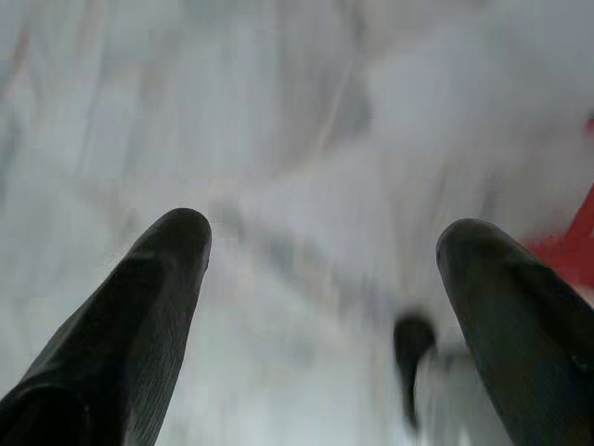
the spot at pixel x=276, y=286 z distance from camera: 65.1 cm
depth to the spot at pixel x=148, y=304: 6.3 cm
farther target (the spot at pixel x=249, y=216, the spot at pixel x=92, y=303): The spot at pixel x=249, y=216
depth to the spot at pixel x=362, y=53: 74.8 cm
